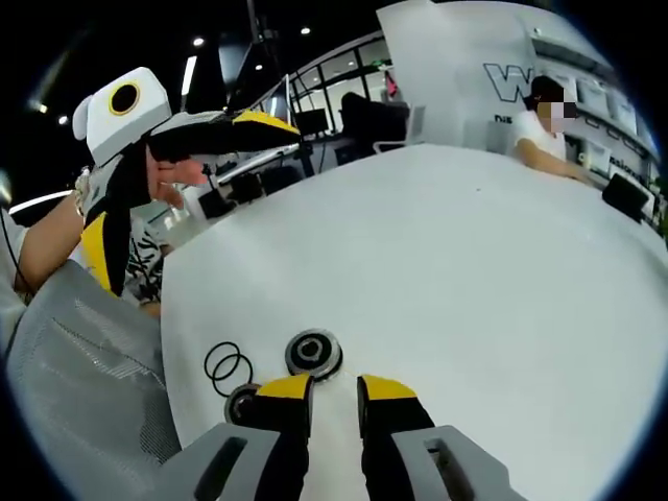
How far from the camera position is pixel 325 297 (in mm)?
222

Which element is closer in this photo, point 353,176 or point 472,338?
point 472,338

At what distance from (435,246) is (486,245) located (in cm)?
7.1

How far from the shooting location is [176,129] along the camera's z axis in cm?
11.2

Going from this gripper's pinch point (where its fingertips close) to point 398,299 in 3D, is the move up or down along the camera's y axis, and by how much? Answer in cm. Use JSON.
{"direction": "up", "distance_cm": 3.1}

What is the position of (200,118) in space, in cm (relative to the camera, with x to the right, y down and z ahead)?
(-10.5, -11.5, 11.8)

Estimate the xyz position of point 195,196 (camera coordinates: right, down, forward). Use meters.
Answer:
(-2.454, -1.221, 3.155)

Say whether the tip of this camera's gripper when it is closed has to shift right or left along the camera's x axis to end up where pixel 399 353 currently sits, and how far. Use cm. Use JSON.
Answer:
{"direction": "right", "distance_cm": 4.4}

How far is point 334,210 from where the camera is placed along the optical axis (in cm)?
40.0

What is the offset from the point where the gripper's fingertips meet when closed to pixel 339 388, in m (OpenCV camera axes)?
(-0.002, 0.026, 0.017)

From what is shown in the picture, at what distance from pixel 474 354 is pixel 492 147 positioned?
249.9 cm

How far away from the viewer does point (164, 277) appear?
1.158 ft

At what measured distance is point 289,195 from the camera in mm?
547

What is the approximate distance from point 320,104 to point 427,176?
4.046 metres

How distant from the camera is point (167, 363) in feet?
0.588

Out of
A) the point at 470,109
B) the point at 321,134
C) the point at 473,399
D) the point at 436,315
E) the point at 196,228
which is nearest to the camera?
the point at 473,399

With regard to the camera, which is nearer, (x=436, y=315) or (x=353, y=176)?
(x=436, y=315)

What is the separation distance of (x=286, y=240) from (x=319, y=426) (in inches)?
10.80

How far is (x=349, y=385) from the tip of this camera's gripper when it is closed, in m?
0.030

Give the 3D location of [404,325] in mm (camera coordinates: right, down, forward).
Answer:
(57, 49, 176)

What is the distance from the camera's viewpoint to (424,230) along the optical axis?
0.286 metres

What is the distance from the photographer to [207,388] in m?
0.153

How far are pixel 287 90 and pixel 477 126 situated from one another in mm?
2165

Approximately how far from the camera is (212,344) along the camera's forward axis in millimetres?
195

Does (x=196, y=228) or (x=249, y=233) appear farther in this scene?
(x=196, y=228)

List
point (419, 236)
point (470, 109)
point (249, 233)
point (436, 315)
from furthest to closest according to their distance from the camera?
point (470, 109) > point (249, 233) > point (419, 236) > point (436, 315)

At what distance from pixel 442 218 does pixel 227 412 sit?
1.146 ft
